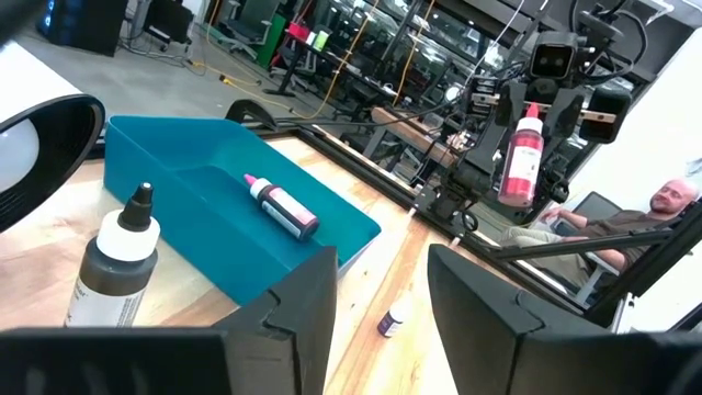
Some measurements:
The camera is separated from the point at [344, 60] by 3.705 meters.
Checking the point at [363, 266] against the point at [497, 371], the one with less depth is the point at [497, 371].
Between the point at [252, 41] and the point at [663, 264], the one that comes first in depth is the point at [663, 264].
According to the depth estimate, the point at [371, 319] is 0.385 meters from the camera.
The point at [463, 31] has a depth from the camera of 3.688 meters.
